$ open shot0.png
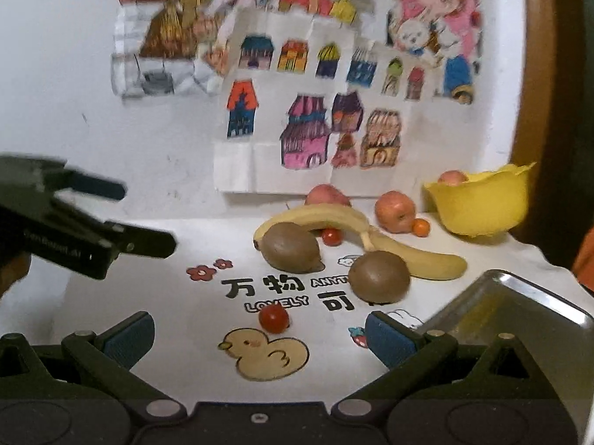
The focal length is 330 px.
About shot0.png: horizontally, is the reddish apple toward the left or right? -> right
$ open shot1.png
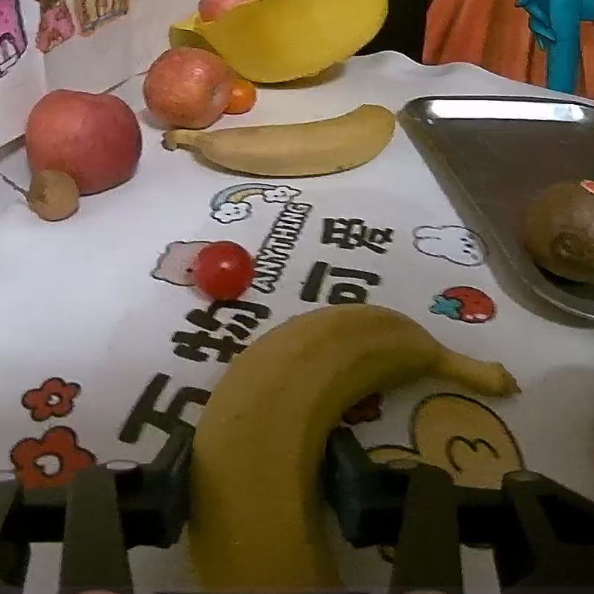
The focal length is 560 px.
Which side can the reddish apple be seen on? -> left
